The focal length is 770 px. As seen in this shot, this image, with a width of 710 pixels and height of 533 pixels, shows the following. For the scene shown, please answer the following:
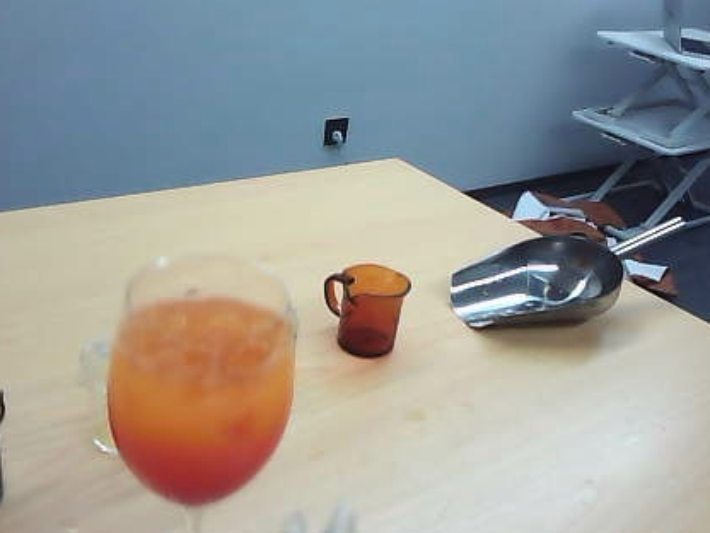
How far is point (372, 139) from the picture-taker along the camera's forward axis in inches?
103.70

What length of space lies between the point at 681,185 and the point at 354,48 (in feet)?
5.095

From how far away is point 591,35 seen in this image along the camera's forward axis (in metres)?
3.022

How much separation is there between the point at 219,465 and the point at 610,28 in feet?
10.273

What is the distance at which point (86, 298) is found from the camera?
2.213 ft

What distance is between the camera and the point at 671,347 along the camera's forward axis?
728 millimetres

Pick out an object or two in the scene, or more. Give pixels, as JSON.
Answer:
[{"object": "tall clear stemmed goblet", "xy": [197, 446]}]

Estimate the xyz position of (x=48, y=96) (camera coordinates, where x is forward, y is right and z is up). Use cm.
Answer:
(187.4, -72.8, 40.5)

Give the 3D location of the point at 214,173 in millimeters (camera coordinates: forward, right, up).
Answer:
(2294, -414, 275)

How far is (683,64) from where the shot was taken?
2.705 m

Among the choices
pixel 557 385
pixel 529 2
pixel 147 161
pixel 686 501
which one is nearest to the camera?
pixel 686 501

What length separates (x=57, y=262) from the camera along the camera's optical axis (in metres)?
0.723

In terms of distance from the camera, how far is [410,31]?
8.201ft

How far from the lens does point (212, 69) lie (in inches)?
83.71

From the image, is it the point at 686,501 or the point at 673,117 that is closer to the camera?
the point at 686,501

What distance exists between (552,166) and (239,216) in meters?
2.650

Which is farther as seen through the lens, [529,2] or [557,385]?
[529,2]

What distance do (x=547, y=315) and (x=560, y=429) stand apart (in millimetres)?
148
